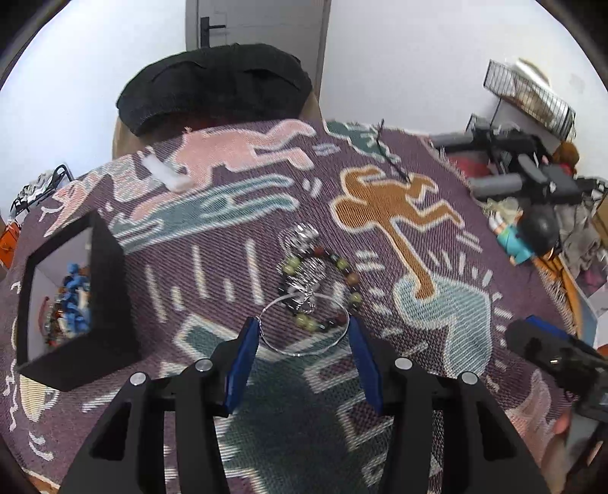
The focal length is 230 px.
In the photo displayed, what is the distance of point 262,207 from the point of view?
22.7 cm

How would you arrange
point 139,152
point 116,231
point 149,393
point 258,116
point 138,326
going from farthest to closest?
1. point 258,116
2. point 139,152
3. point 116,231
4. point 138,326
5. point 149,393

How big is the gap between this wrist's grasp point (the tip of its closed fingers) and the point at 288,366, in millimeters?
38

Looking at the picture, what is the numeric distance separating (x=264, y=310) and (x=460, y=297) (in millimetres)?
177

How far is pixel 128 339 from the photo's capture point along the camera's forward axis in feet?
0.398

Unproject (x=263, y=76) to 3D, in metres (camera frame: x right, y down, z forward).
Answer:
(-0.094, -0.420, 0.406)

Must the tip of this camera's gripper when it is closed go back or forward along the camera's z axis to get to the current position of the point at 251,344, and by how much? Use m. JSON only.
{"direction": "back", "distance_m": 0.032}

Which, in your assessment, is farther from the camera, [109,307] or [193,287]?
[193,287]

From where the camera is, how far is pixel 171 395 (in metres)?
0.060

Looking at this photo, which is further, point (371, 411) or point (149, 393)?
point (371, 411)

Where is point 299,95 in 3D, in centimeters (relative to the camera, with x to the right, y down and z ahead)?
(-1.1, -38.6, 44.7)

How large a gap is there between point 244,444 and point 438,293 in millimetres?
194

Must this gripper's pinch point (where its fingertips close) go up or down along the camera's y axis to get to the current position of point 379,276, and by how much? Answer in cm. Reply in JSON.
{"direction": "up", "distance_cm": 2.1}

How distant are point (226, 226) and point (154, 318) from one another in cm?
10.6

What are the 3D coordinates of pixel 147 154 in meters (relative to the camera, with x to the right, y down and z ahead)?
(-0.236, -0.159, 0.266)

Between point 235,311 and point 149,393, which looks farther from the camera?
point 235,311

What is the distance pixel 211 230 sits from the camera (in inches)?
8.11

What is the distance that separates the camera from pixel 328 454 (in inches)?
4.19

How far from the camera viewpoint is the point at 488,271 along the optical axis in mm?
205

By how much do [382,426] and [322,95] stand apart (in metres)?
1.789

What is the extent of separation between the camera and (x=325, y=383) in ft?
0.447

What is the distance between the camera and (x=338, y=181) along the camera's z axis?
0.870ft

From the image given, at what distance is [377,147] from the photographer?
13.26 inches

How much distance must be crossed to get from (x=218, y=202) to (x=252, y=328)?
167mm

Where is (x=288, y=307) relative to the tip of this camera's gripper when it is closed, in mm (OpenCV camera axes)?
(-11, -1, 36)

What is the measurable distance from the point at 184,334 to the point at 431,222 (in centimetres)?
27.0

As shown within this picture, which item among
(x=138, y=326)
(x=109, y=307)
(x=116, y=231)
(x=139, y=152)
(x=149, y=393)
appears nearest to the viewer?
(x=149, y=393)
